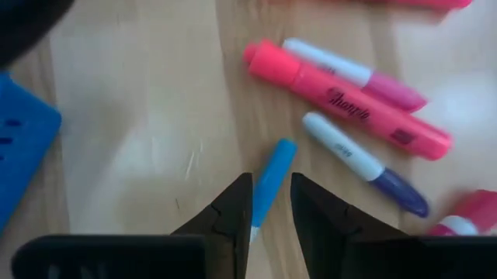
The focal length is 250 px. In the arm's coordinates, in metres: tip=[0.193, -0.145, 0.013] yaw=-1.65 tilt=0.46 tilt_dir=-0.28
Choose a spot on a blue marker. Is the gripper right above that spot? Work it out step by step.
Blue marker: at (272, 184)
Going straight down, the gripper lands at: (265, 183)
Offset right in the image ≈ 0.004 m
Offset up in the image ≈ -0.001 m
Image right, in the arm's axes = (cos(yaw), sin(yaw)) = (cos(-1.65), sin(-1.65)) = (-0.079, -0.997)
Image up, in the arm's axes = (-sin(yaw), cos(yaw)) = (0.997, -0.079)
Move = offset right × image right + offset up × image up = 0.004 × (-0.079, -0.997) + (-0.001) × (0.997, -0.079) = (-0.001, -0.004) m
Target = tip + move = (0.193, -0.145) + (-0.001, -0.004) = (0.192, -0.149) m
Length of the move = √((-0.001)² + (-0.004)²) = 0.004 m
Lined up (within 0.02 m)? 0.004 < 0.02, so yes
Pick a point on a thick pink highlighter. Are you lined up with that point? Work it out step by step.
Thick pink highlighter: at (345, 101)
Going straight down, the gripper lands at: (265, 183)
Offset right in the image ≈ 0.042 m
Offset up in the image ≈ 0.042 m
Image right, in the arm's axes = (cos(yaw), sin(yaw)) = (cos(-1.65), sin(-1.65)) = (-0.079, -0.997)
Image up, in the arm's axes = (-sin(yaw), cos(yaw)) = (0.997, -0.079)
Move = offset right × image right + offset up × image up = 0.042 × (-0.079, -0.997) + 0.042 × (0.997, -0.079) = (0.039, -0.045) m
Target = tip + move = (0.193, -0.145) + (0.039, -0.045) = (0.232, -0.190) m
Length of the move = √(0.039² + (-0.045)²) = 0.060 m
Lined up (within 0.02 m)? 0.060 ≥ 0.02, so no
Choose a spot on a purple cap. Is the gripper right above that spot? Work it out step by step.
Purple cap: at (401, 192)
Going straight down, the gripper lands at: (265, 183)
Offset right in the image ≈ 0.075 m
Offset up in the image ≈ -0.006 m
Image right, in the arm's axes = (cos(yaw), sin(yaw)) = (cos(-1.65), sin(-1.65)) = (-0.079, -0.997)
Image up, in the arm's axes = (-sin(yaw), cos(yaw)) = (0.997, -0.079)
Move = offset right × image right + offset up × image up = 0.075 × (-0.079, -0.997) + (-0.006) × (0.997, -0.079) = (-0.012, -0.074) m
Target = tip + move = (0.193, -0.145) + (-0.012, -0.074) = (0.181, -0.219) m
Length of the move = √((-0.012)² + (-0.074)²) = 0.075 m
Lined up (within 0.02 m)? 0.075 ≥ 0.02, so no
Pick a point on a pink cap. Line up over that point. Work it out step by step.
Pink cap: at (397, 92)
Going straight down, the gripper lands at: (265, 183)
Offset right in the image ≈ 0.073 m
Offset up in the image ≈ 0.049 m
Image right, in the arm's axes = (cos(yaw), sin(yaw)) = (cos(-1.65), sin(-1.65)) = (-0.079, -0.997)
Image up, in the arm's axes = (-sin(yaw), cos(yaw)) = (0.997, -0.079)
Move = offset right × image right + offset up × image up = 0.073 × (-0.079, -0.997) + 0.049 × (0.997, -0.079) = (0.043, -0.077) m
Target = tip + move = (0.193, -0.145) + (0.043, -0.077) = (0.236, -0.222) m
Length of the move = √(0.043² + (-0.077)²) = 0.088 m
Already lined up (within 0.02 m)? 0.088 ≥ 0.02, so no
